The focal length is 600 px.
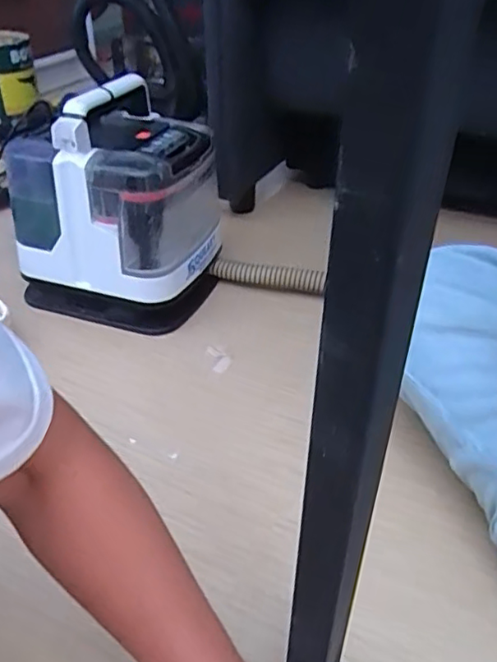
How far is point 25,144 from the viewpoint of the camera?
71.0cm

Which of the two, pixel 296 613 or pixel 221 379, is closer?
pixel 296 613

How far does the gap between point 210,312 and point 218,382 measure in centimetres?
13.6

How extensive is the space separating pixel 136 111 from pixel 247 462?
0.482 metres

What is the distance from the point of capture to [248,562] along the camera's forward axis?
0.528 m

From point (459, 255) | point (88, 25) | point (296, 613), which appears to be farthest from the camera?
point (88, 25)

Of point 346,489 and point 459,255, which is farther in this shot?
point 459,255

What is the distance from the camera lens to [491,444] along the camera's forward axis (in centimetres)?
48.1

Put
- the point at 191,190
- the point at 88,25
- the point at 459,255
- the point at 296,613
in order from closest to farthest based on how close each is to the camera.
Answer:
the point at 296,613 < the point at 459,255 < the point at 191,190 < the point at 88,25

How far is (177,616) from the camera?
323 mm

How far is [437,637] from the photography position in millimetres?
477

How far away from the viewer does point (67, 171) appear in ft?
2.285

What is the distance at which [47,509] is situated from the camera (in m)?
0.321

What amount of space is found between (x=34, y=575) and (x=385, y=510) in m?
0.327

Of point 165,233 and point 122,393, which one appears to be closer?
point 122,393

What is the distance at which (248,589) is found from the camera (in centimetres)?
51.1

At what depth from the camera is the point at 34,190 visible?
72.6cm

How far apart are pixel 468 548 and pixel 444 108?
0.551 meters

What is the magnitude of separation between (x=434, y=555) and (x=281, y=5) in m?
0.607

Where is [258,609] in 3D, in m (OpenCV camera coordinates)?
(0.008, 0.235, 0.500)

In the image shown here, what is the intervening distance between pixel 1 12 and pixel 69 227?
0.765 metres

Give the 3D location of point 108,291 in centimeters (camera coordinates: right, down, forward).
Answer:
(-17.9, -5.1, 76.0)

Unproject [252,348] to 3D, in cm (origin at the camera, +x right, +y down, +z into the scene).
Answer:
(0.5, 2.3, 77.5)
